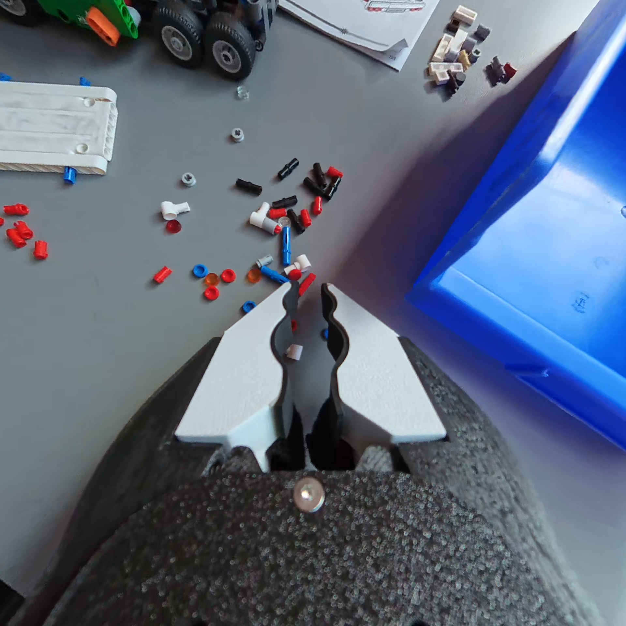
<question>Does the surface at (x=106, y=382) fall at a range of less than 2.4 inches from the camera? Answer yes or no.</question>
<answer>No.</answer>
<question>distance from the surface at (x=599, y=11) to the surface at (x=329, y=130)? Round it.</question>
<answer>Around 7 inches.</answer>
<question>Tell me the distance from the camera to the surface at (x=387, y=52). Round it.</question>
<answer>Around 8 inches.</answer>
